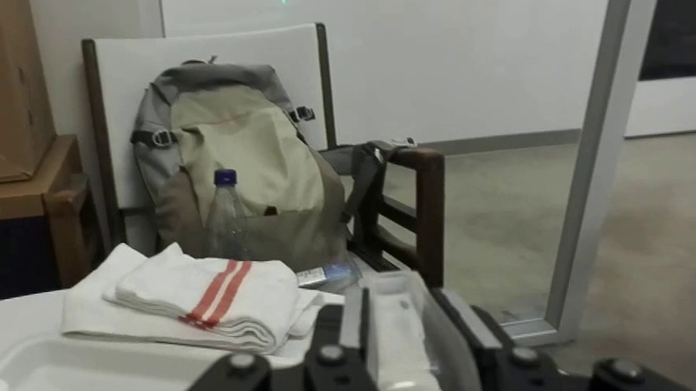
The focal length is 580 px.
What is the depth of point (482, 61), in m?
2.212
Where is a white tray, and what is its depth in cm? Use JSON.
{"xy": [97, 386], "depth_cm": 47.4}
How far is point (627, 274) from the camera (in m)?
2.202
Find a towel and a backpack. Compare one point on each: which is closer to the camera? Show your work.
Towel: at (97, 317), depth ≈ 48.9 cm
Backpack: at (217, 119), depth ≈ 107.6 cm
Comparison: 48.9 < 107.6
Closer: towel
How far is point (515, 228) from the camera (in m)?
2.544
